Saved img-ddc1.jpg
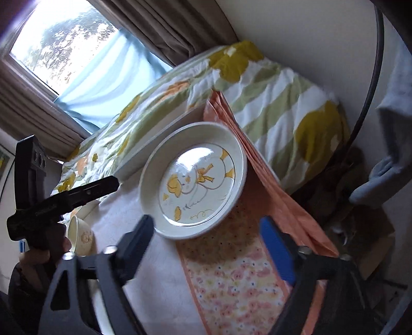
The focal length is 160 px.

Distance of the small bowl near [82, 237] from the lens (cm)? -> 27.0
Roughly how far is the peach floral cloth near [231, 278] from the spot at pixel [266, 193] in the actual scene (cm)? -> 11.0
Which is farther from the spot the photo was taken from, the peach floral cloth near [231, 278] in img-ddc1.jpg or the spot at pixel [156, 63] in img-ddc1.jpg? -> spot at pixel [156, 63] in img-ddc1.jpg
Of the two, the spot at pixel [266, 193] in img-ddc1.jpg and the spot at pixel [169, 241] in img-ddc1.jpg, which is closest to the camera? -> spot at pixel [266, 193] in img-ddc1.jpg
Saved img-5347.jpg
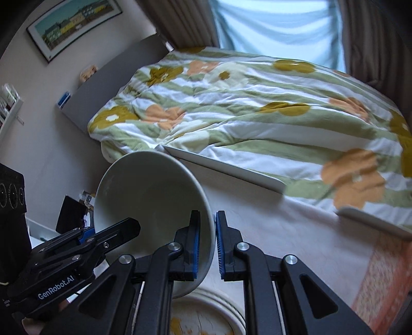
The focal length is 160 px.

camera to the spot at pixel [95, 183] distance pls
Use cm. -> 107.3
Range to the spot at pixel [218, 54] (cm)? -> 96.4
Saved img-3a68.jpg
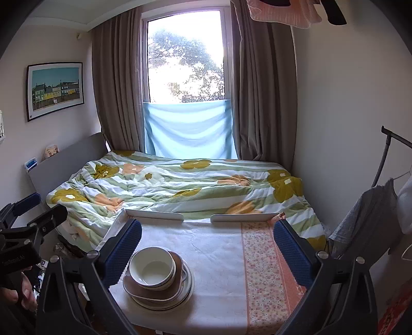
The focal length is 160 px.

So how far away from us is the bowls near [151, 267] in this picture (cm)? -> 33.6
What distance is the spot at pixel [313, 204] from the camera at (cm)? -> 100.5
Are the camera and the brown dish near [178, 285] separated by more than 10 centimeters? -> Yes
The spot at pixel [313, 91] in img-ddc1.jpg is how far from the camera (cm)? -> 34.4
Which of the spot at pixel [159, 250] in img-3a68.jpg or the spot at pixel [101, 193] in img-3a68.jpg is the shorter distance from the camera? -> spot at pixel [159, 250] in img-3a68.jpg
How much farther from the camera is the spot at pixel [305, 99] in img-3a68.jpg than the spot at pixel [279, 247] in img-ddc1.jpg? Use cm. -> 96.5
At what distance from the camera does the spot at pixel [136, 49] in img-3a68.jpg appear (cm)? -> 112.4
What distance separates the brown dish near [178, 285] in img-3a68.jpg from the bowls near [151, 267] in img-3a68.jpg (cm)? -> 9.9
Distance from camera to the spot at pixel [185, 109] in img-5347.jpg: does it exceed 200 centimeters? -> No
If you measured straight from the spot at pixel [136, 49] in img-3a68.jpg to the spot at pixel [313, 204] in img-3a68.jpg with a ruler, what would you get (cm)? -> 216.5
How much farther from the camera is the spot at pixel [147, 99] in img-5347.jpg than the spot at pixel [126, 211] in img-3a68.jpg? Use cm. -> 24.3
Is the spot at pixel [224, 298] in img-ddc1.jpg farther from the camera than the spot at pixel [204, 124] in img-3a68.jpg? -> No
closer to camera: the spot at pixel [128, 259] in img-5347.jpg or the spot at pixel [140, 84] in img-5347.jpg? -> spot at pixel [128, 259] in img-5347.jpg
